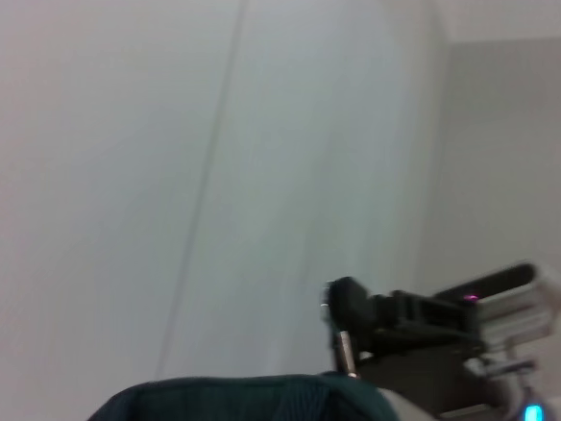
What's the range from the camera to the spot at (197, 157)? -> Roughly 0.669 meters from the viewpoint.
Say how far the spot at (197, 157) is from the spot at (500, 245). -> My estimate is 1.088 meters.
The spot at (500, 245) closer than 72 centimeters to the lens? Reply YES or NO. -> NO.
